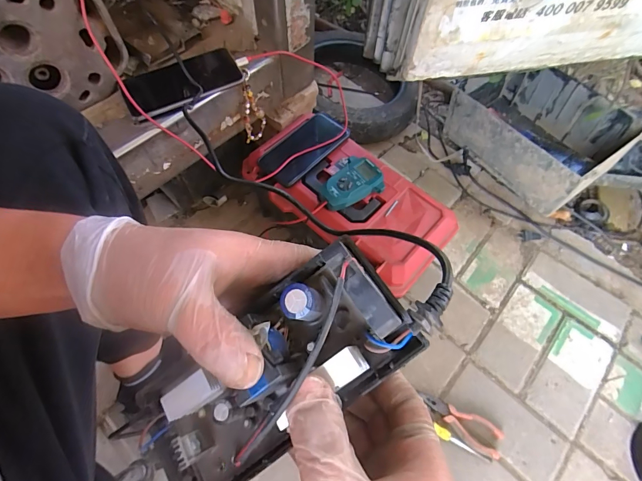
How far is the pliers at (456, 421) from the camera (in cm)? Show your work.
Edge pixels: (422, 400), (503, 433)
True size across the line of sight ≈ 14.2 cm
Size in pixels = sqrt((503 - 422)^2 + (433 - 400)^2) = 87 px
Focal length ≈ 360 px
Distance = focal length * true size / size in pixels = 360 * 14.2 / 87 = 58.8 cm
